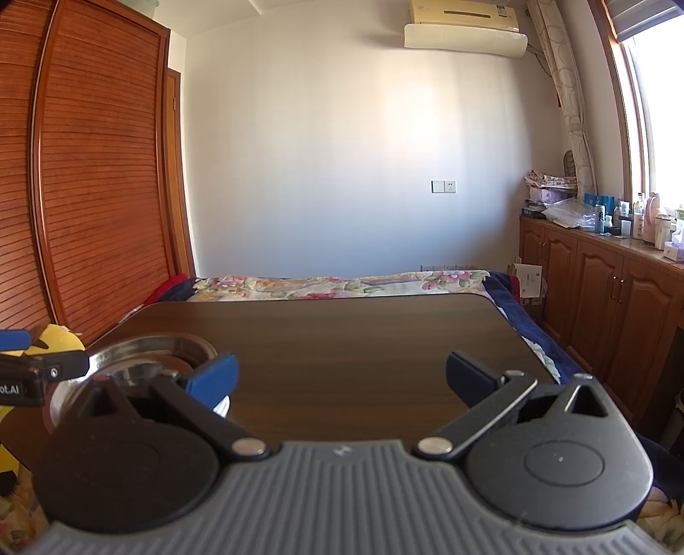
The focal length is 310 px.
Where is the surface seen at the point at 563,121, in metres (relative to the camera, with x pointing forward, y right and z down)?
(1.706, 1.631, -1.175)

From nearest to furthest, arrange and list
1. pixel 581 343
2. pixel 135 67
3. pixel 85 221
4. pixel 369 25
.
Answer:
pixel 85 221 < pixel 135 67 < pixel 581 343 < pixel 369 25

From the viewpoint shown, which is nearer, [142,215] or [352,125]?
[142,215]

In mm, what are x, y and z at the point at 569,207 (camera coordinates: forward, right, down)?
(1483, 1333, -425)

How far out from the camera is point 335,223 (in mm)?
2161

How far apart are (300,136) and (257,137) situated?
318mm

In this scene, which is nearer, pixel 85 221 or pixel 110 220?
pixel 85 221

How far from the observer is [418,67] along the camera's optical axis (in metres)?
1.780

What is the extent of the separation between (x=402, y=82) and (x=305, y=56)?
0.718 meters

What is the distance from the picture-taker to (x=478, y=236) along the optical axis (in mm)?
2076

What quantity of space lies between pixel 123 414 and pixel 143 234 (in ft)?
4.374

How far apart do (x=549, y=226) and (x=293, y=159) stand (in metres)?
1.725

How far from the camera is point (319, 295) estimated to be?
1331mm

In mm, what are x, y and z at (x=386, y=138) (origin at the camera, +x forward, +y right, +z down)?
(1963, 286, -942)

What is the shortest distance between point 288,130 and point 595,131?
2056 mm

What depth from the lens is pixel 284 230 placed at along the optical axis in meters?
2.215

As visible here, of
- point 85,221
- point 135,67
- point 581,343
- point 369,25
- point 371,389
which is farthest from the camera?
point 369,25

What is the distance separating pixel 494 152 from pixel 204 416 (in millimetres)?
2310

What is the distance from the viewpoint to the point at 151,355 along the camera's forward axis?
272mm

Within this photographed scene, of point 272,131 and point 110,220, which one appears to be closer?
point 110,220

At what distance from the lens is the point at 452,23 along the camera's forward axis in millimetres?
1467

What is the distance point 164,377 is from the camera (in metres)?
0.078

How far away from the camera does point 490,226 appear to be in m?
2.041
